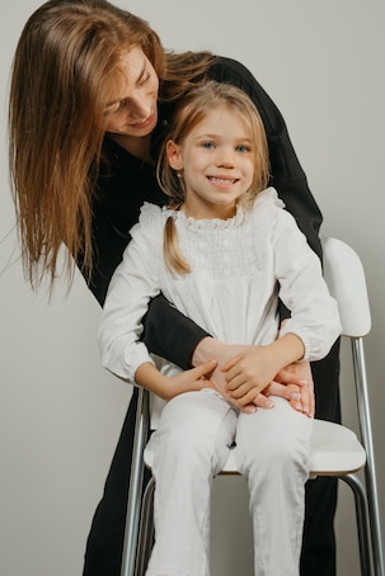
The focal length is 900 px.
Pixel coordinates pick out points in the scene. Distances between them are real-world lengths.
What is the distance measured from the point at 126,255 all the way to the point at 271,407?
403 millimetres

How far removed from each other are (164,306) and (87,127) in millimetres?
304

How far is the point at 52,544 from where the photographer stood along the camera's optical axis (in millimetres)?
2084

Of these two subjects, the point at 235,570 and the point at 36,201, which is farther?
the point at 235,570

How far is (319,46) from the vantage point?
199cm

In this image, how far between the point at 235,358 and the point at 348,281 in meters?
0.35

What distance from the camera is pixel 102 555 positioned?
5.15 ft

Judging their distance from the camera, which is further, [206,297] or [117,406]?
[117,406]

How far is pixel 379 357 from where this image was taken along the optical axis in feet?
6.65

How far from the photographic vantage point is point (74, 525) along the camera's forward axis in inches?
81.9

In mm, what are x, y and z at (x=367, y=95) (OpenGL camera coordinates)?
(386, 424, -1990)

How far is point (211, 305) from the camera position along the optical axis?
1460 millimetres

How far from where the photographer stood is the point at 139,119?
1385mm

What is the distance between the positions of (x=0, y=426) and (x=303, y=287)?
948 mm

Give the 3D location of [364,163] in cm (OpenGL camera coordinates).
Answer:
(38, 28, -199)

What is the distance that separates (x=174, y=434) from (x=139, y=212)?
0.50 meters

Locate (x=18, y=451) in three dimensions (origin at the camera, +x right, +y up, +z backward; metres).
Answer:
(-0.40, -0.38, -2.07)

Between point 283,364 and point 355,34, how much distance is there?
966 millimetres

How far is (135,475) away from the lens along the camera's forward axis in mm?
1392

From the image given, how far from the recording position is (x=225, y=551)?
2069mm
